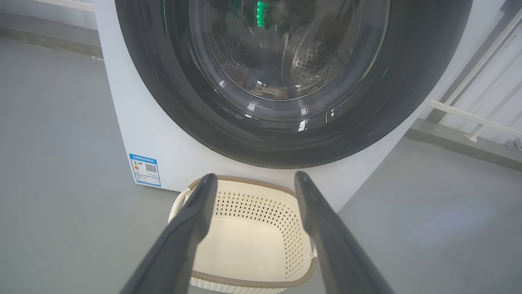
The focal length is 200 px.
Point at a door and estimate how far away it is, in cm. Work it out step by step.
Position in the image: (162, 102)
Endpoints: (145, 84), (434, 84)
Span in the image = 434 - 145 = 289 px
True span ~ 45.7 cm
Depth = focal length * true span / span in the image = 200 * 45.7 / 289 = 31.6 cm
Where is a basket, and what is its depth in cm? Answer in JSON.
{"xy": [261, 208], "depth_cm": 53.7}
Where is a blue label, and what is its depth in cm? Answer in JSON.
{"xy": [144, 169], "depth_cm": 50.9}
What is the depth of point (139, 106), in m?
0.390
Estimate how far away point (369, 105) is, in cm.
33.9
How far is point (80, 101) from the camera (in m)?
0.760
